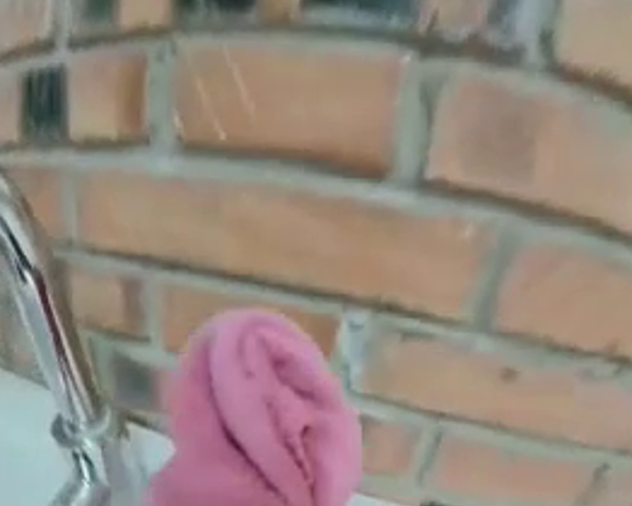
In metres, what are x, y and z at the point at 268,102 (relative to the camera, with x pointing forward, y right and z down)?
(0.170, -0.022, -0.072)

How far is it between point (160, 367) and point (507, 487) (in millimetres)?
259

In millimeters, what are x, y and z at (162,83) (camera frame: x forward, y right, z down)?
(177, -77, -90)

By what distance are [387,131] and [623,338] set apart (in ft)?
0.543

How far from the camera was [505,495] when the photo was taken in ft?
0.662

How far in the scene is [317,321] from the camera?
19.6cm

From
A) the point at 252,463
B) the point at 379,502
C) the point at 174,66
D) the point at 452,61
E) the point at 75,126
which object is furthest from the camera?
the point at 379,502

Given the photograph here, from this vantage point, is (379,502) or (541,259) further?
(379,502)

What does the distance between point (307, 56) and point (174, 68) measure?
68 millimetres

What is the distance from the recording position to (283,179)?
17.9cm

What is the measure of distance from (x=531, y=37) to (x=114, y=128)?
0.210m

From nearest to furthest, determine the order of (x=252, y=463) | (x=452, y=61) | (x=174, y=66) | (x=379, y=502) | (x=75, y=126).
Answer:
(x=252, y=463)
(x=452, y=61)
(x=174, y=66)
(x=75, y=126)
(x=379, y=502)

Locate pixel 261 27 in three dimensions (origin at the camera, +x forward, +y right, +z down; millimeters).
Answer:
(160, -24, -105)

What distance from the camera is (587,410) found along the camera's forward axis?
0.175 metres

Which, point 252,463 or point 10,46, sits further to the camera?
point 10,46

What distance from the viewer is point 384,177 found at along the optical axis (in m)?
0.169

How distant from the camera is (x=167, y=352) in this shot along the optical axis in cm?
22.6

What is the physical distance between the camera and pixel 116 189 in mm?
200

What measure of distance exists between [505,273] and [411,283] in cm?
4.7

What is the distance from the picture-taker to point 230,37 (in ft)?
0.540

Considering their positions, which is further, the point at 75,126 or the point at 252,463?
the point at 75,126

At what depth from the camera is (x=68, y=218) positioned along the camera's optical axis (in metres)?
0.214

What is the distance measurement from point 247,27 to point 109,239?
14.5 cm
